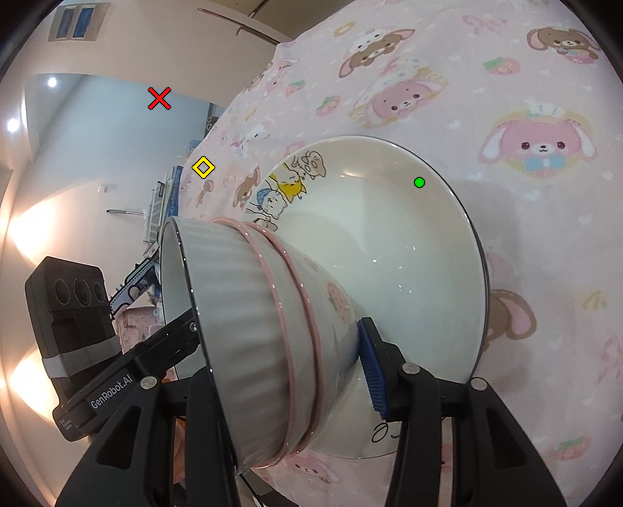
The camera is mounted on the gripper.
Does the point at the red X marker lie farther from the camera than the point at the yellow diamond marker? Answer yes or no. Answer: yes
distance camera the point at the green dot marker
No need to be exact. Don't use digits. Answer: four inches
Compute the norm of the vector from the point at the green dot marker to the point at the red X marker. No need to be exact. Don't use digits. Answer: one hundred forty-nine inches
